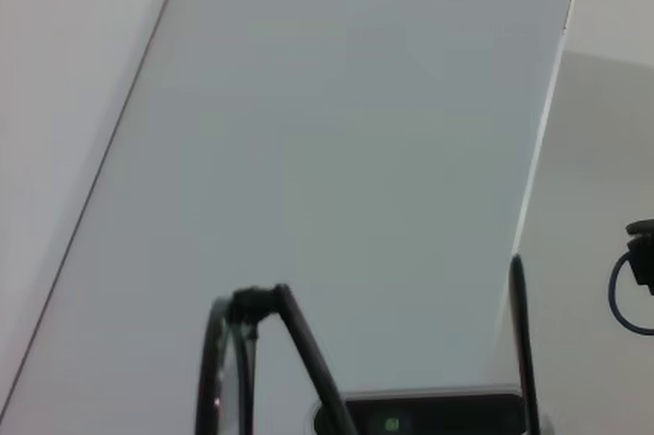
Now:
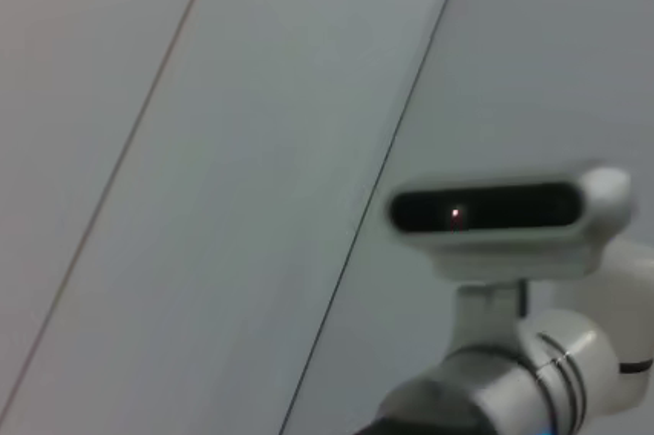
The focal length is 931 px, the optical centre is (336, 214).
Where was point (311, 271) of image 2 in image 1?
[6, 306]
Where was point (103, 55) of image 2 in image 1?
out of view
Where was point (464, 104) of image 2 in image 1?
[192, 108]
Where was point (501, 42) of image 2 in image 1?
[232, 39]
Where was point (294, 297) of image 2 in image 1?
out of view
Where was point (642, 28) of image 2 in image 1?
[381, 32]
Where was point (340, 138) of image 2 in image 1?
[42, 143]
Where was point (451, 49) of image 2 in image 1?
[175, 45]
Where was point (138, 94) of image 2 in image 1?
out of view
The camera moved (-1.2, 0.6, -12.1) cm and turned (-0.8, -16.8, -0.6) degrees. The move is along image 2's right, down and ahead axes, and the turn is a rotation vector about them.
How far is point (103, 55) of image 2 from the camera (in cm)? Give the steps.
Match in image 1: out of view, so can't triangulate
Estimated depth ≈ 62.9 cm
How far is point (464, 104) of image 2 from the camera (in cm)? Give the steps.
Match in image 1: (192, 108)
Lens distortion: small
Without the rotation = (192, 108) rotated by (0.8, 16.8, 0.6) degrees = (468, 95)
Shift in y = 95 - 104 = -9 px, too small to triangulate
Estimated depth ≈ 101.2 cm
